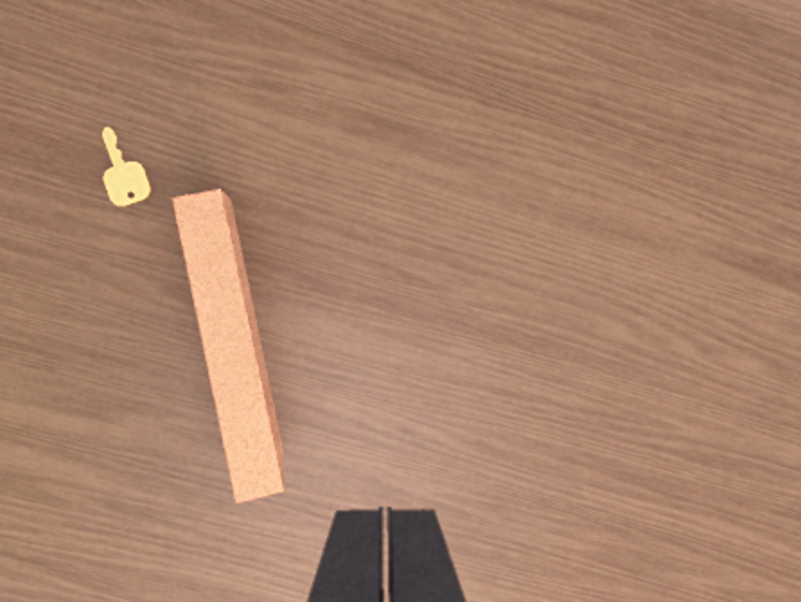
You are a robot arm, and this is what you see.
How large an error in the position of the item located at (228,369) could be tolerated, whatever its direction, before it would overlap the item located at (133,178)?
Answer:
25 millimeters.
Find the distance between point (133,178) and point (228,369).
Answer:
139 millimeters.
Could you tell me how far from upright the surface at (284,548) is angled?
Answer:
90 degrees.
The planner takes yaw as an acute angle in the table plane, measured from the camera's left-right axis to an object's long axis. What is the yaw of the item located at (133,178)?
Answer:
70 degrees.
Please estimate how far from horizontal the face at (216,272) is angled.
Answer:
0 degrees.
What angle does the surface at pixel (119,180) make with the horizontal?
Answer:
0 degrees.
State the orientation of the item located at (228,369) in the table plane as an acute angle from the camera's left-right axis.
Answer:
78 degrees.
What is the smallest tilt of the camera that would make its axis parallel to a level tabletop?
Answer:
81 degrees.
